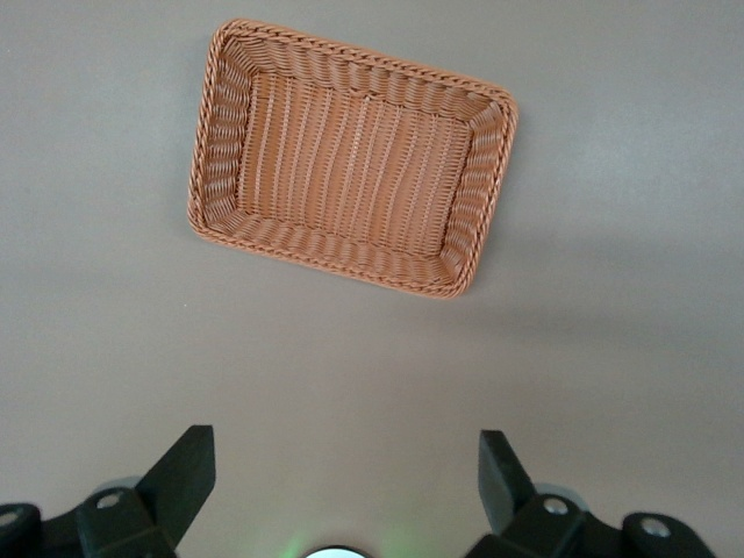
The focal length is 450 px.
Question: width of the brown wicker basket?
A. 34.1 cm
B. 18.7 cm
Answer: A

